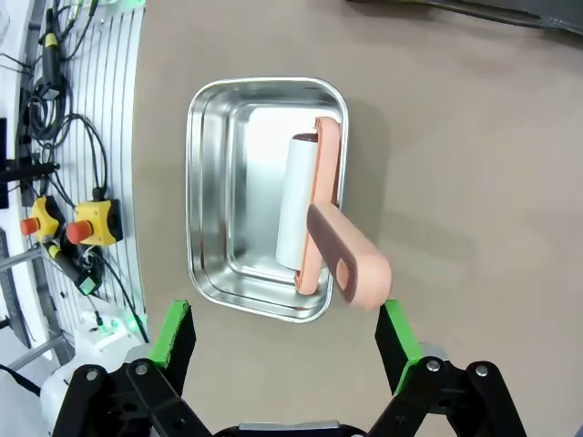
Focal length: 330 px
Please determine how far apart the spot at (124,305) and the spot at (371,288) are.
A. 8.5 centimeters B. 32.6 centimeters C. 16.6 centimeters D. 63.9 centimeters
D.

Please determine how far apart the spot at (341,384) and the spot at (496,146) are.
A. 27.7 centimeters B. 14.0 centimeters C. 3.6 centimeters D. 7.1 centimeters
A.

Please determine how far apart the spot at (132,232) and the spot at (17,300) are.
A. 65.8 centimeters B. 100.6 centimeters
A.

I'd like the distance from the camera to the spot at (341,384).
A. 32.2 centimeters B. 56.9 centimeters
A.

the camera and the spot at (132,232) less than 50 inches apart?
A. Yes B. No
A.

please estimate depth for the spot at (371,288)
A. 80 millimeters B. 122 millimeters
B.

